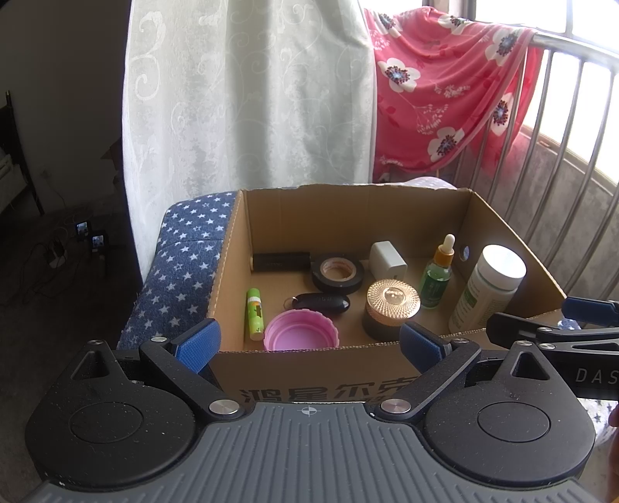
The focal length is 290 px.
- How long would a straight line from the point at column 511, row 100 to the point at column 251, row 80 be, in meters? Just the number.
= 1.044
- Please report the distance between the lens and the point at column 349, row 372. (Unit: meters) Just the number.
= 0.197
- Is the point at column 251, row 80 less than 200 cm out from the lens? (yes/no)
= Yes
